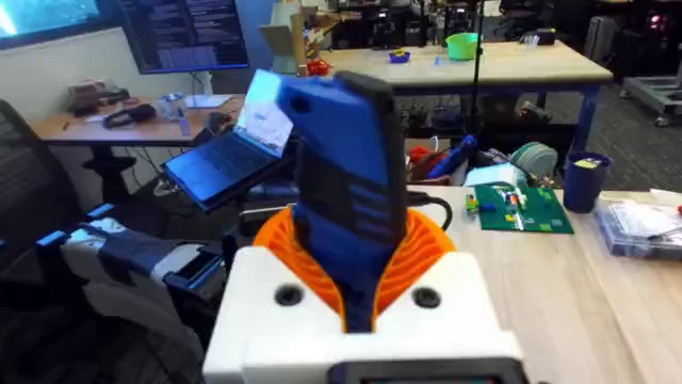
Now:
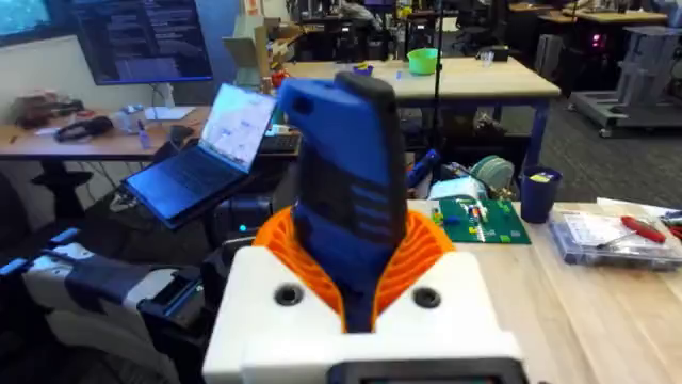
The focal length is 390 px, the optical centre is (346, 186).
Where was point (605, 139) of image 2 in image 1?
[662, 128]
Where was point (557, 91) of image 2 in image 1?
[609, 76]
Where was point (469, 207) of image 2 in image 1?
[507, 194]
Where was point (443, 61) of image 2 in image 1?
[484, 45]
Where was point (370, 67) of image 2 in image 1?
[407, 54]
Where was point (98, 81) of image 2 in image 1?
[142, 70]
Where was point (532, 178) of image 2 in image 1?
[577, 164]
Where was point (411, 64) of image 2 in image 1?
[450, 50]
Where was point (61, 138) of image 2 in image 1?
[108, 124]
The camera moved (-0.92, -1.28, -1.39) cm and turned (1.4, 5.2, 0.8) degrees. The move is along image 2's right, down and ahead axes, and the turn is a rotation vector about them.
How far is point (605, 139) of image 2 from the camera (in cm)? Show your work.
Match in image 1: (662, 128)
Lens distortion: small
Corrected for the turn = (662, 128) rotated by (-1.4, -5.2, -0.8) degrees = (606, 137)
Parallax in y = 137 - 139 = -2 px, too small to triangulate
Estimated depth ~ 345.0 cm
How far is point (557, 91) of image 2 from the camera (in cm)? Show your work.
Match in image 1: (609, 76)
Lens distortion: small
Corrected for the turn = (609, 76) rotated by (-1.4, -5.2, -0.8) degrees = (558, 89)
Parallax in y = 89 - 91 = -2 px, too small to triangulate
Estimated depth ~ 209.4 cm
